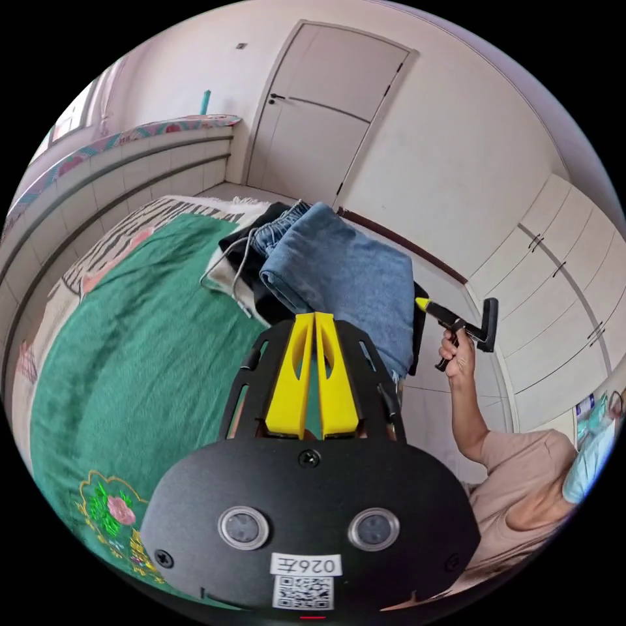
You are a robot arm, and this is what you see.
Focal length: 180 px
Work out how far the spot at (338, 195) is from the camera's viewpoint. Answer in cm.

It's roughly 197.9 cm from the lens.

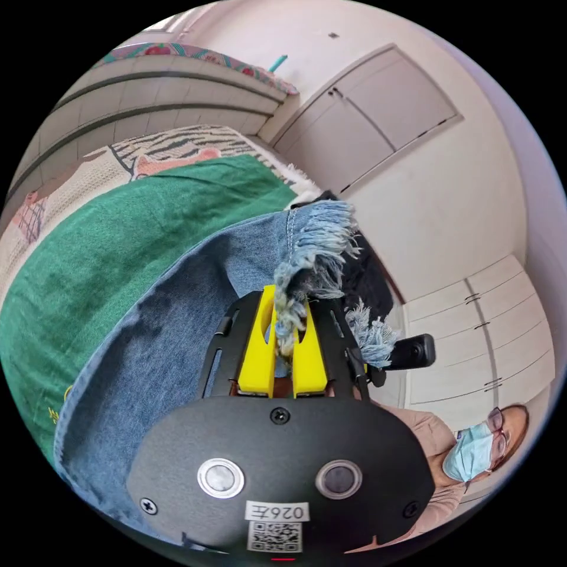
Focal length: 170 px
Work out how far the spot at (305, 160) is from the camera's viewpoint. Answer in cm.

It's roughly 191.9 cm from the lens.

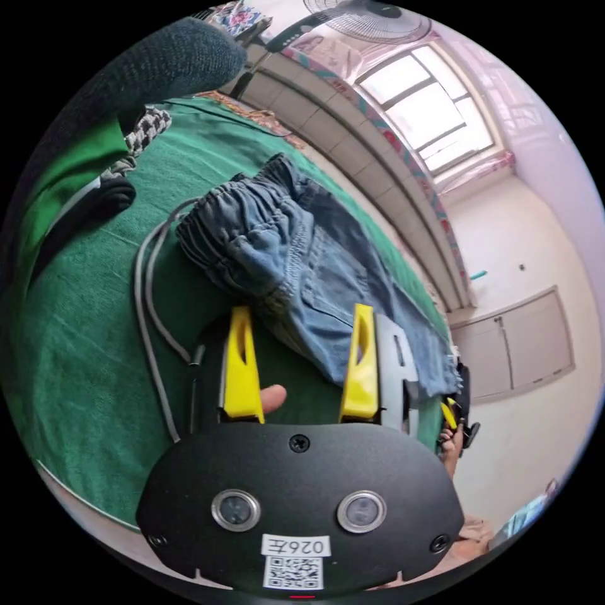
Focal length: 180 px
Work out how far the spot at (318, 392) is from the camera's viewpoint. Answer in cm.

It's roughly 22.4 cm from the lens.

